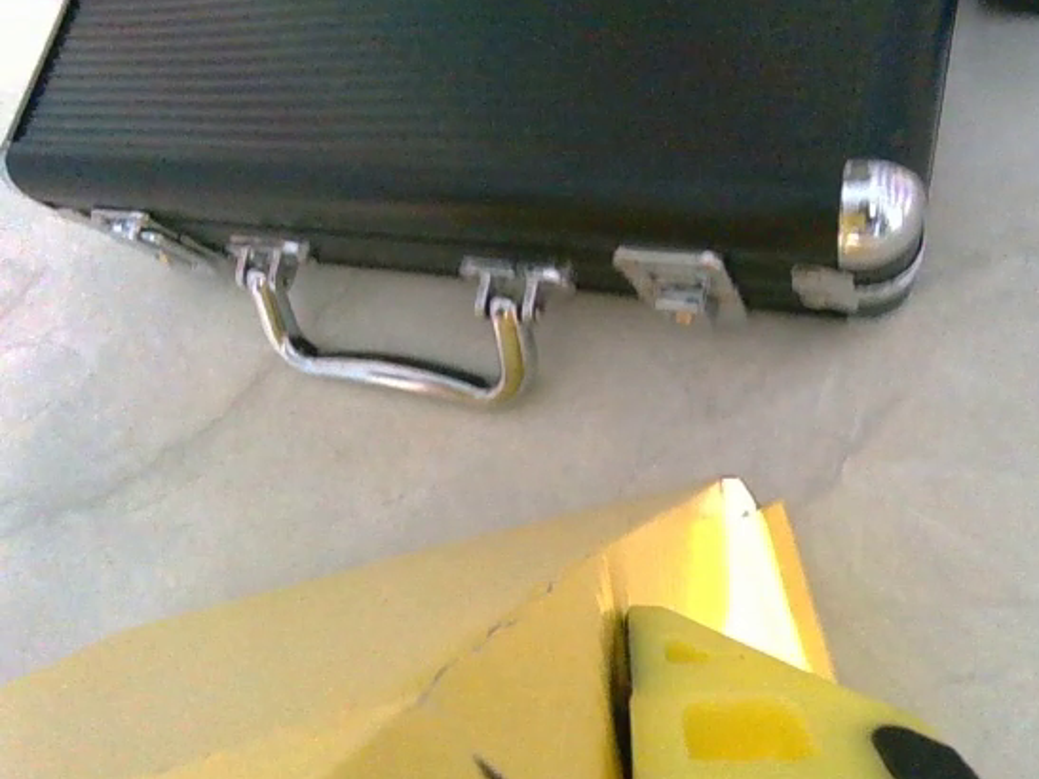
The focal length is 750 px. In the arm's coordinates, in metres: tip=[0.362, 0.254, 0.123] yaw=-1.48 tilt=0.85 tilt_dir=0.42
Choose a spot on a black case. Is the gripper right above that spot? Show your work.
Black case: pixel (420, 92)
Going straight down, the gripper lands at: (758, 637)
Gap right in the image ~ -0.063 m
Gap up in the image ~ 0.131 m
Image right, in the arm's axes = (cos(yaw), sin(yaw)) = (cos(-1.48), sin(-1.48)) = (0.091, -0.996)
Image up, in the arm's axes = (-sin(yaw), cos(yaw)) = (0.996, 0.091)
Move = gap right * image right + gap up * image up = -0.063 * (0.091, -0.996) + 0.131 * (0.996, 0.091) = (0.125, 0.075) m
Target = tip + move = (0.362, 0.254) + (0.125, 0.075) = (0.487, 0.329) m
Length of the move = sqrt(0.125**2 + 0.075**2) = 0.146 m
Lined up (within 0.02 m)? 0.146 >= 0.02, so no
